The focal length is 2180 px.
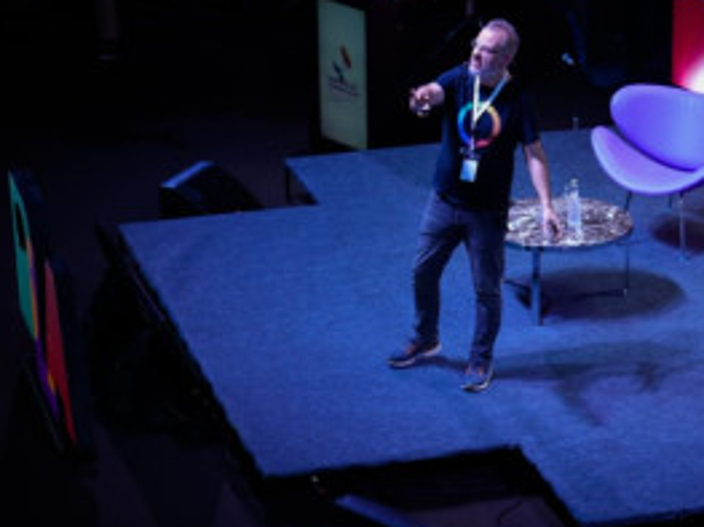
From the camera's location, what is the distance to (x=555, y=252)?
968 centimetres

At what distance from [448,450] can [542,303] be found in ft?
4.82

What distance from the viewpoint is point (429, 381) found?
27.5 feet

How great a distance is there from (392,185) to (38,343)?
285 cm

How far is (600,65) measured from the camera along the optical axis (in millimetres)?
12901

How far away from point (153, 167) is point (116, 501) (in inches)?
155

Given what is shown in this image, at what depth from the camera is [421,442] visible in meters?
7.86

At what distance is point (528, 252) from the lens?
968 centimetres

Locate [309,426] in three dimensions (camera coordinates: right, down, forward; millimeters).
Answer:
(-155, 596, 8019)

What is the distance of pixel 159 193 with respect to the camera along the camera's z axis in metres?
10.7

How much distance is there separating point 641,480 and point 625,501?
176 millimetres

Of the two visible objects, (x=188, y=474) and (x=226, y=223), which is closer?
(x=188, y=474)

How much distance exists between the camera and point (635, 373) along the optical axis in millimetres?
8410

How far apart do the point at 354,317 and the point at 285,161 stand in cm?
236

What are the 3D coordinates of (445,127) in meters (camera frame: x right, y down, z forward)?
(0.34, -0.50, 8.00)

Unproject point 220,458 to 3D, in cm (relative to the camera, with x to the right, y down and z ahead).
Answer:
(-48, 73, 819)

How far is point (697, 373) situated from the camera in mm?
8394

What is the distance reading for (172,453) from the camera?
8255mm

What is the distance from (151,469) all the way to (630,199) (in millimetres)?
2968

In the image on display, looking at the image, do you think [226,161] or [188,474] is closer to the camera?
[188,474]
